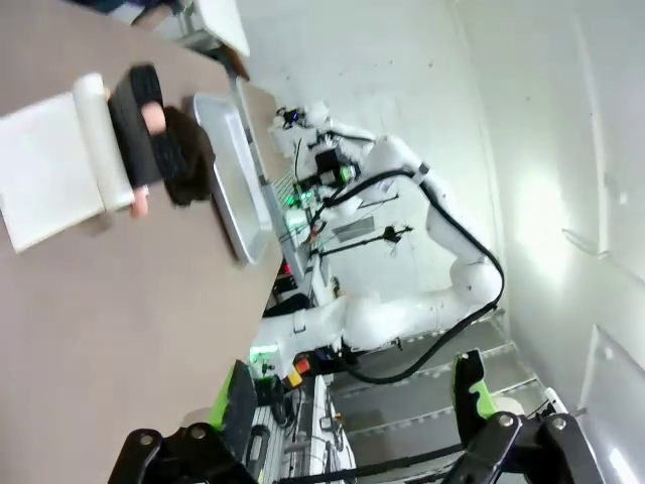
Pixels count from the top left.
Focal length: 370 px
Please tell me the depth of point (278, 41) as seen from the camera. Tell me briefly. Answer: It's about 3.25 m away.
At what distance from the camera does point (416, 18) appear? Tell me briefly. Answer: Approximately 3.08 m.
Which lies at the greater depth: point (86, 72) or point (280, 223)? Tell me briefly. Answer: Point (280, 223) lies farther out.
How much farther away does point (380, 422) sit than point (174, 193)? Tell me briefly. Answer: About 2.81 m further away.
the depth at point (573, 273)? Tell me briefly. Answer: 2.38 m from the camera.
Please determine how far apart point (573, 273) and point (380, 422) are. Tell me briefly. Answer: Straight line: 2.26 m.
